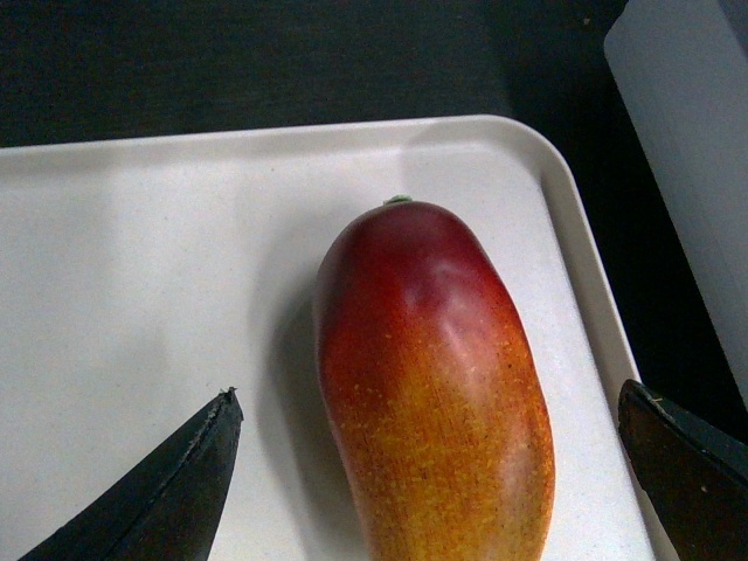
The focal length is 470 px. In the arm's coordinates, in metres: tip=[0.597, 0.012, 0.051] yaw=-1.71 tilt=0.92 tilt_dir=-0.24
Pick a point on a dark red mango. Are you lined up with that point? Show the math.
Dark red mango: at (433, 374)
Going straight down, the gripper lands at: (420, 401)
Offset right in the image: about 0.003 m
Offset up in the image: about 0.006 m
Image right, in the arm's axes = (cos(yaw), sin(yaw)) = (cos(-1.71), sin(-1.71)) = (-0.139, -0.990)
Image up, in the arm's axes = (-sin(yaw), cos(yaw)) = (0.990, -0.139)
Move = offset right * image right + offset up * image up = 0.003 * (-0.139, -0.990) + 0.006 * (0.990, -0.139) = (0.006, -0.004) m
New position = tip + move = (0.597, 0.012) + (0.006, -0.004) = (0.603, 0.008) m
Length of the move = sqrt(0.006^2 + (-0.004)^2) = 0.007 m
Lined up (within 0.02 m)? 0.007 < 0.02, so yes
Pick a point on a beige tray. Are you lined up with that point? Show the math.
Beige tray: at (139, 235)
Going straight down, the gripper lands at: (420, 401)
Offset right in the image: about -0.090 m
Offset up in the image: about 0.068 m
Image right, in the arm's axes = (cos(yaw), sin(yaw)) = (cos(-1.71), sin(-1.71)) = (-0.139, -0.990)
Image up, in the arm's axes = (-sin(yaw), cos(yaw)) = (0.990, -0.139)
Move = offset right * image right + offset up * image up = -0.090 * (-0.139, -0.990) + 0.068 * (0.990, -0.139) = (0.080, 0.080) m
New position = tip + move = (0.597, 0.012) + (0.080, 0.080) = (0.677, 0.092) m
Length of the move = sqrt(0.080^2 + 0.080^2) = 0.113 m
Lined up (within 0.02 m)? 0.113 >= 0.02, so no
